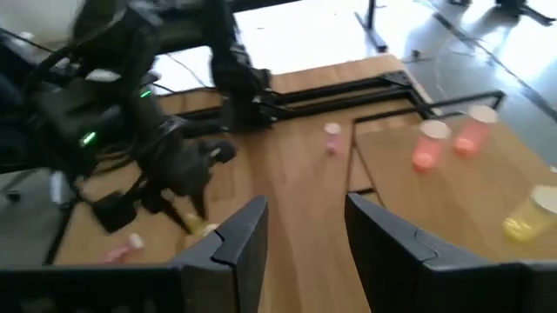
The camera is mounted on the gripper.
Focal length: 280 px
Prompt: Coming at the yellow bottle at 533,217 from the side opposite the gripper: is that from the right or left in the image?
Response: right

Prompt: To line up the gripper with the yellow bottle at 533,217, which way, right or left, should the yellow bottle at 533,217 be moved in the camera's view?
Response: left

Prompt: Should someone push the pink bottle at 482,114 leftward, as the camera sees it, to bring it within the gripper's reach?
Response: yes

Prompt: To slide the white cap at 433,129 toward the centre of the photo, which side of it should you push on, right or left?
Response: right

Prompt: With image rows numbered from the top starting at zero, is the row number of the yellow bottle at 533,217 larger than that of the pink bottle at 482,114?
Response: yes

